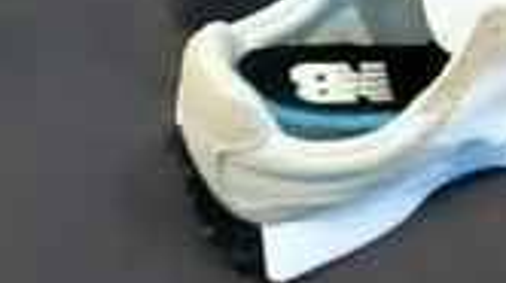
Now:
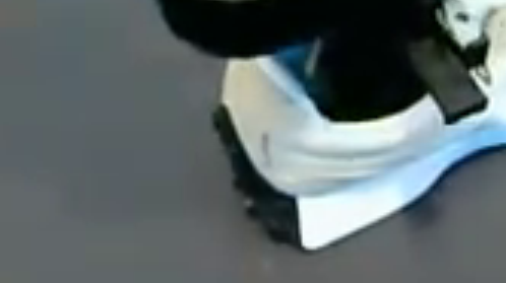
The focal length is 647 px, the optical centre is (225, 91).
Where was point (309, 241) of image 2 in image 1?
[276, 274]
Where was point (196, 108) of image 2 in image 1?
[151, 130]
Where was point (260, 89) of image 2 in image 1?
[218, 107]
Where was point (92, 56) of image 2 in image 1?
[52, 71]
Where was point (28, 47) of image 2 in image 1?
out of view
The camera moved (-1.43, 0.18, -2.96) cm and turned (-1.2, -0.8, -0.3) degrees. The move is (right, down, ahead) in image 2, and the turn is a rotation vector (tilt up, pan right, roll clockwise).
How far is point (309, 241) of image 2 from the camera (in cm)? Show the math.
Same point in image 1: (276, 274)
Lens distortion: too large to triangulate
Estimated depth ≈ 32.3 cm
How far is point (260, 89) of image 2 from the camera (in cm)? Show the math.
Same point in image 1: (218, 107)
Lens distortion: small
With the camera's turn undone = (218, 107) rotated by (1.2, 0.8, 0.3) degrees = (227, 93)
Disparity in x = 227 − 260 = -33 px
Pixels from centre = 227 − 225 = 2 px
Depth = (focal length × move right − pixels from centre × move ahead) / disparity = (647 × (-1.43) − 2 × (-2.96)) / (-33) = (-925.21 − (-5.92)) / (-33) = -919.29 / (-33) = 27.9 cm
